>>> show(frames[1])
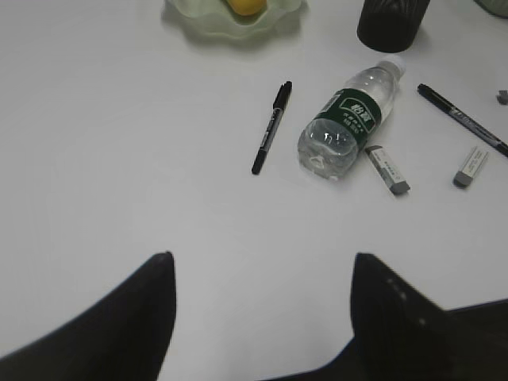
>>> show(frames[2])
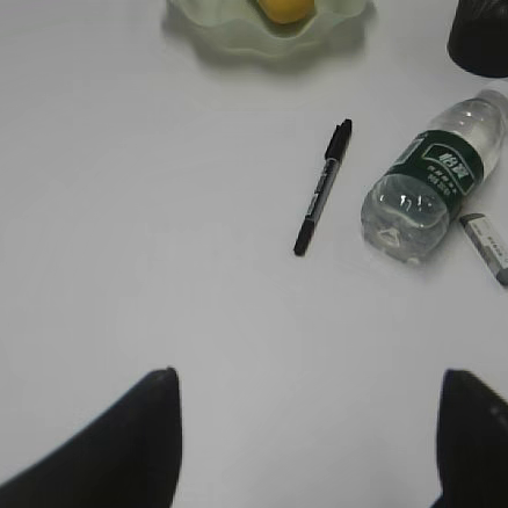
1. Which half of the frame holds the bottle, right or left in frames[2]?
right
